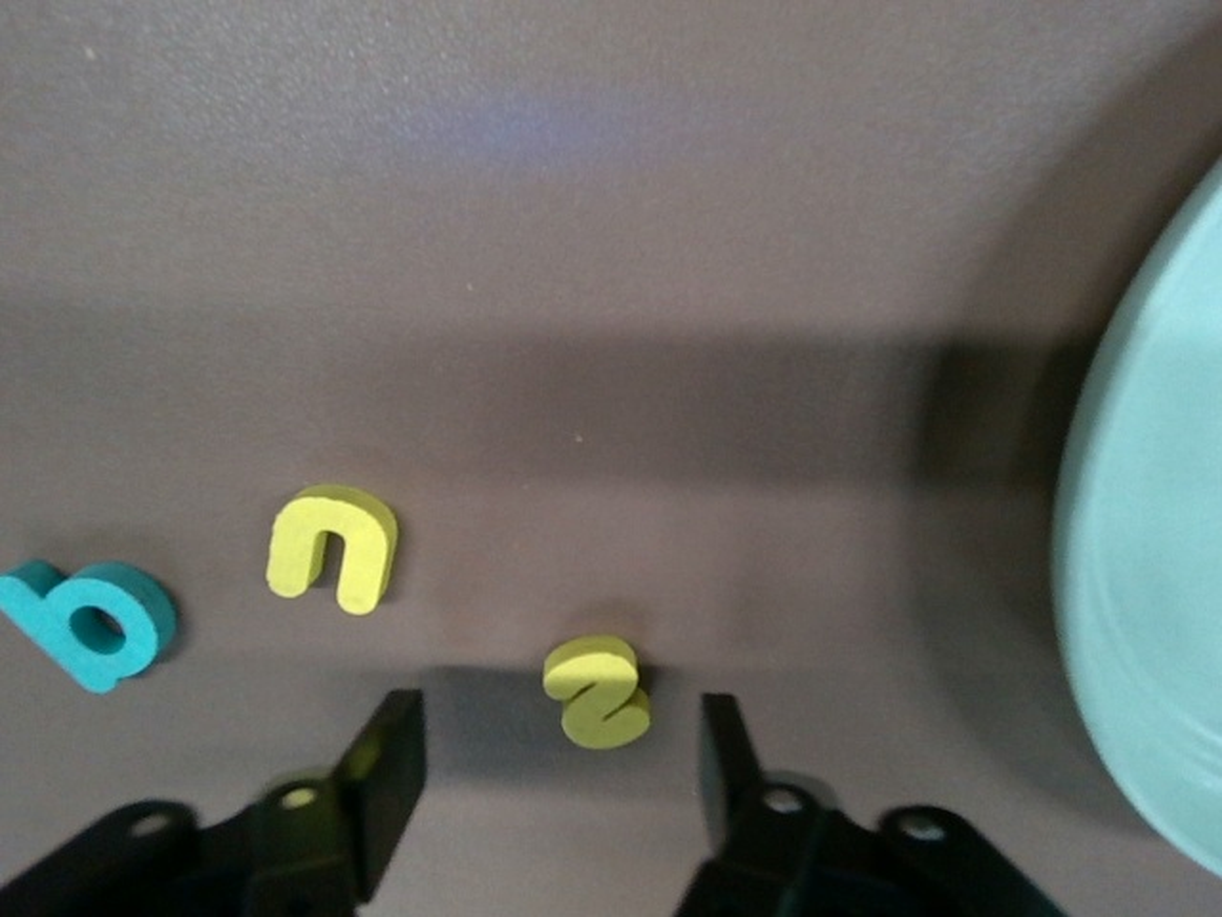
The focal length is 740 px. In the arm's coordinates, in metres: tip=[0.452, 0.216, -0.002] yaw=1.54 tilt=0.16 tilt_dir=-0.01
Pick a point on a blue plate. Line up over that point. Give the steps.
Blue plate: pixel (1138, 501)
Going straight down, the gripper lands at: (566, 730)
Error right in the image: about 0.117 m
Error up in the image: about 0.053 m
Image right, in the arm's axes = (cos(yaw), sin(yaw)) = (cos(1.54), sin(1.54)) = (0.031, 1.000)
Image up, in the arm's axes = (-sin(yaw), cos(yaw)) = (-1.000, 0.031)
Move = error right * image right + error up * image up = 0.117 * (0.031, 1.000) + 0.053 * (-1.000, 0.031) = (-0.049, 0.119) m
Goal = tip + move = (0.452, 0.216) + (-0.049, 0.119) = (0.403, 0.335) m
Distance to move = sqrt((-0.049)^2 + 0.119^2) = 0.129 m
Lined up before moving (within 0.02 m)? 0.129 >= 0.02, so no
